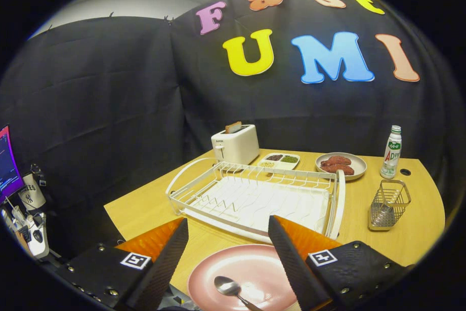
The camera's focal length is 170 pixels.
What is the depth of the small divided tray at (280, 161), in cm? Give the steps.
True span ≈ 16.3 cm
Edges: (261, 159), (299, 162)
Span in the image = √((299 − 261)² + (162 − 159)²) = 38 px
Distance = focal length × true span / span in the image = 170 × 16.3 / 38 = 72.9 cm
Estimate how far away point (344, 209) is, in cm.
32.8
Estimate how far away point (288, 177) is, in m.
0.554
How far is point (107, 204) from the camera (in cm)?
50.8
